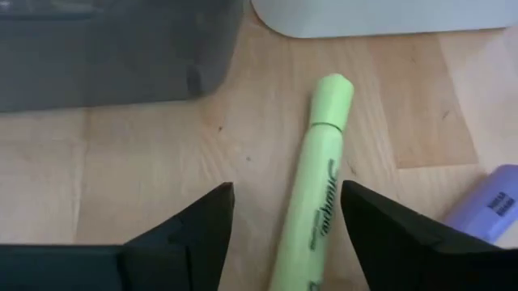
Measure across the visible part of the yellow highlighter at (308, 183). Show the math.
True size ≈ 1.8 cm
Edge pixels: (294, 180), (335, 189)
Apparent size = √((335 − 294)² + (189 − 180)²) = 42 px
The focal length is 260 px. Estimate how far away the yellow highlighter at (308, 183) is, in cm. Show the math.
Distance = focal length × true size / apparent size = 260 × 1.8 / 42 = 11.1 cm
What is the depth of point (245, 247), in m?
0.107
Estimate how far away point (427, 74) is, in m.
0.150
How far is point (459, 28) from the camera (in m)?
0.158
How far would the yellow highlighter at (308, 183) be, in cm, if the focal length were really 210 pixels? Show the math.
Distance = focal length × true size / apparent size = 210 × 1.8 / 42 = 9.0 cm
